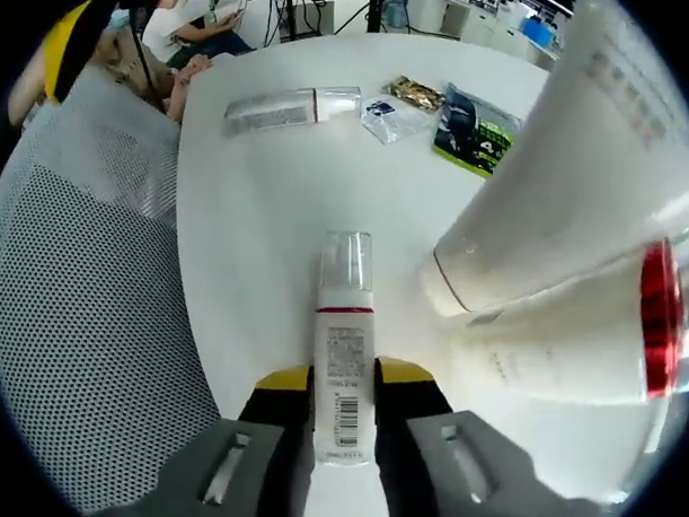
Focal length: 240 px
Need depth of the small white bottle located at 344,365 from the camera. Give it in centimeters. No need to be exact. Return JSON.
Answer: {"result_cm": 10}
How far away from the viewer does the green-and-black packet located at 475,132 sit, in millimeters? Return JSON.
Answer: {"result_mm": 192}
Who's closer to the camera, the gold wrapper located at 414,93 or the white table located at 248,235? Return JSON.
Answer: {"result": "white table"}
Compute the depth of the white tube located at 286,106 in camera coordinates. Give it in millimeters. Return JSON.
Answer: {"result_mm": 165}
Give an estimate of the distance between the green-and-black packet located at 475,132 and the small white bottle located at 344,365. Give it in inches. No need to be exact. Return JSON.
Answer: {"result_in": 9}
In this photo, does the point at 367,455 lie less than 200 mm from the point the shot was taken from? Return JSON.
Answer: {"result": true}
